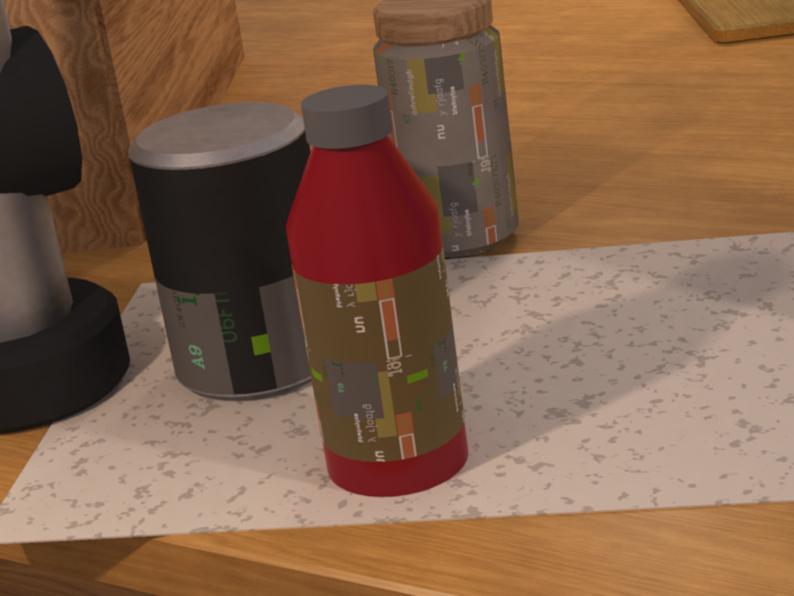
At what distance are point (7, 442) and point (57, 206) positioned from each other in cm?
21.8

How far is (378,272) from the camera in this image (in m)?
0.504

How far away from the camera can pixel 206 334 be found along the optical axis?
61.0 centimetres

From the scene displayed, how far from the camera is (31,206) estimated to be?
0.617 meters

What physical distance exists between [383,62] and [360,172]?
217 mm

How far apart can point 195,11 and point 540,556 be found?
1.999 ft

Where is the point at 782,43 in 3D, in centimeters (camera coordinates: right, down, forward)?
(26.3, -17.4, 101.2)

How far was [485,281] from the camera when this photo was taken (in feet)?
2.316

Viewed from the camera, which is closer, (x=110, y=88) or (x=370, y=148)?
(x=370, y=148)

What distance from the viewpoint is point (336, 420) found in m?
0.534

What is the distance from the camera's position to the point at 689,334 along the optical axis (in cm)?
62.7

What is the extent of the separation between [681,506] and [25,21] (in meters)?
0.441

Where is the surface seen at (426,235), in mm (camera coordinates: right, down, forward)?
(10, -21, 510)

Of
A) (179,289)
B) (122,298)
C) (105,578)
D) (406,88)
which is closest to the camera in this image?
(105,578)

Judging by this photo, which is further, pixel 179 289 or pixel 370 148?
pixel 179 289

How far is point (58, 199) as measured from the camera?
80.4 cm

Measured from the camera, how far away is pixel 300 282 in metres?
0.520
